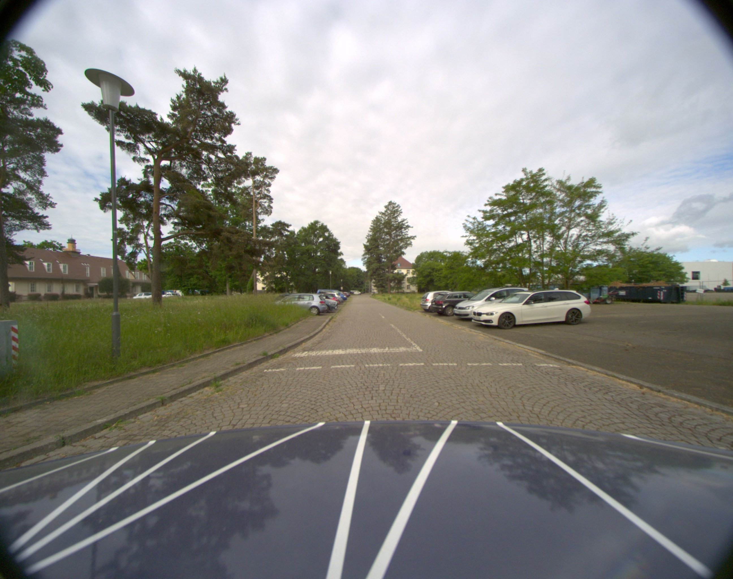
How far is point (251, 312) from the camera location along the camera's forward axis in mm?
9631

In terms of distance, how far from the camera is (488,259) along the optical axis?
20.3 m

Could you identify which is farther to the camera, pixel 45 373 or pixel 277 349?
pixel 277 349

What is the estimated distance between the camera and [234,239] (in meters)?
15.3

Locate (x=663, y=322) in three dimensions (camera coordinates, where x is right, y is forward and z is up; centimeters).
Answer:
(1200, 1044, -122)

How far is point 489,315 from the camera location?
10.1m

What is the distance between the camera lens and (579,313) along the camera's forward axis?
10.3 m

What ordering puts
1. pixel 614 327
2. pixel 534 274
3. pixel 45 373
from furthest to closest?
pixel 534 274 > pixel 614 327 > pixel 45 373

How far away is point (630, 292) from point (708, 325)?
20249 millimetres

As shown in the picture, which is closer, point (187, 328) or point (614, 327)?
point (187, 328)

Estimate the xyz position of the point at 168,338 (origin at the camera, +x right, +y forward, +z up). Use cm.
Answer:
(-470, 607, -109)

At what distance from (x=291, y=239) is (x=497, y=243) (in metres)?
54.0

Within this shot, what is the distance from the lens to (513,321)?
981 centimetres

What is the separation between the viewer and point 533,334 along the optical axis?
31.2 feet

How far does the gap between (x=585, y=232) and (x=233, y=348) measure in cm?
2674

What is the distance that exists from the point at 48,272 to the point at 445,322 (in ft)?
401

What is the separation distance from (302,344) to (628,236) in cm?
2261

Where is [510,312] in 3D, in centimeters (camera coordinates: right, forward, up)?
(551, 992, -78)

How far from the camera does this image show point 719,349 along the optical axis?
643 centimetres

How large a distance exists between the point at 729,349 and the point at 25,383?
46.9ft

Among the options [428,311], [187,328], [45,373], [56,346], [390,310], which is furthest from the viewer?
[390,310]

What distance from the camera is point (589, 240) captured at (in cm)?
1850
